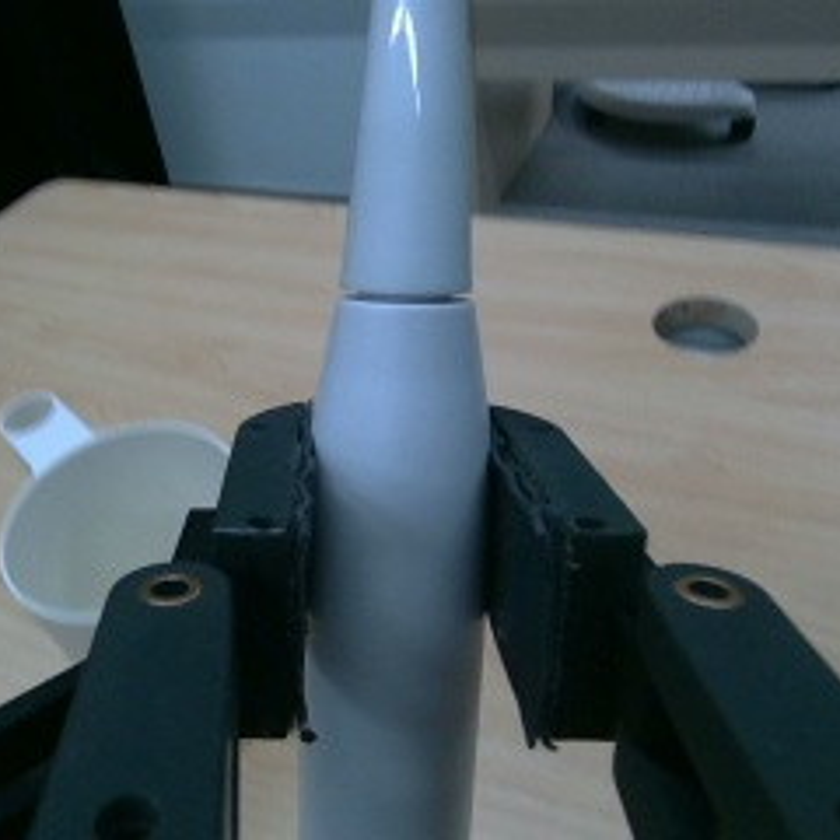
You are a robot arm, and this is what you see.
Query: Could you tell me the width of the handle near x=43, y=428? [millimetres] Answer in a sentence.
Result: Measured across, the handle near x=43, y=428 comes to 23 mm.
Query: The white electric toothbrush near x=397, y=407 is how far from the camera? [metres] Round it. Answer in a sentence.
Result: The white electric toothbrush near x=397, y=407 lies at roughly 0.09 m from the camera.
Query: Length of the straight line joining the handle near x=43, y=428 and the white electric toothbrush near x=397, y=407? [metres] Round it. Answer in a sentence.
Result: Measured point to point, the handle near x=43, y=428 and the white electric toothbrush near x=397, y=407 are 0.20 m apart.
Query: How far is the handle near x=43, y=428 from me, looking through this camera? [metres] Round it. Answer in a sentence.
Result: From the viewpoint of this photo, the handle near x=43, y=428 is 0.26 m away.
